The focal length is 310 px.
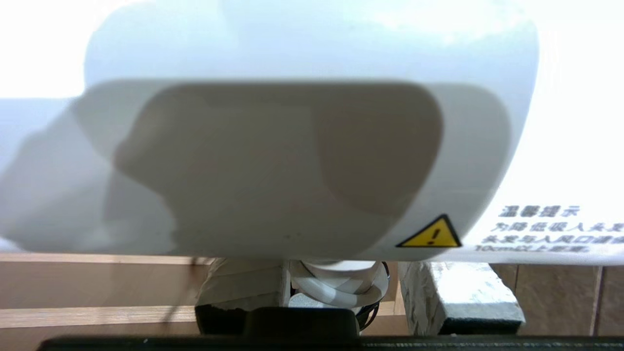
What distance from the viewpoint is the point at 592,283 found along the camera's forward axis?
288mm
